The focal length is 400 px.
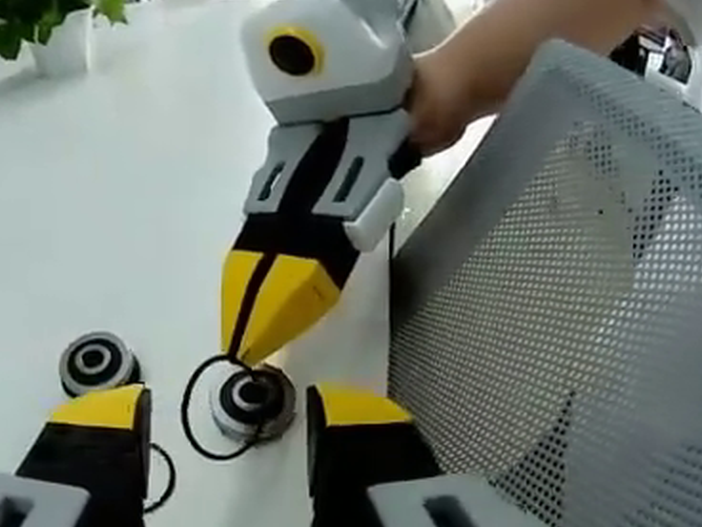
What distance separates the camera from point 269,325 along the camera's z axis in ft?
0.492

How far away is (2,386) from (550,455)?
29.2 centimetres

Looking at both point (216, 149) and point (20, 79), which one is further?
point (20, 79)

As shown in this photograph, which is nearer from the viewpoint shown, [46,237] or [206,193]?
[46,237]

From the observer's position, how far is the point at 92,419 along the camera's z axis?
79 mm

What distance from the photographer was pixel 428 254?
0.282 meters

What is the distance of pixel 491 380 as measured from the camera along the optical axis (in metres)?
0.201

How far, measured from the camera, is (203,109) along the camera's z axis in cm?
46.3

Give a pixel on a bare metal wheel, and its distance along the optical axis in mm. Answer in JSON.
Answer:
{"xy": [252, 401], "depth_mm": 182}

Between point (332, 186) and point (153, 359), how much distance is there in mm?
141

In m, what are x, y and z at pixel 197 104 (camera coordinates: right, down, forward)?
(-0.199, -0.212, 0.478)

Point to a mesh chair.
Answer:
(615, 316)

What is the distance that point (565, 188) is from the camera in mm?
192

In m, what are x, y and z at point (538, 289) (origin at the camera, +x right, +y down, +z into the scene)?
(0.099, 0.016, 0.196)

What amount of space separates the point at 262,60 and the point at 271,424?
17.2 centimetres

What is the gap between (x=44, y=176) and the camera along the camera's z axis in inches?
12.55

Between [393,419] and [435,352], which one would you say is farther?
[435,352]

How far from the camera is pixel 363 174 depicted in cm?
17.0

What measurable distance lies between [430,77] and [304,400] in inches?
7.79
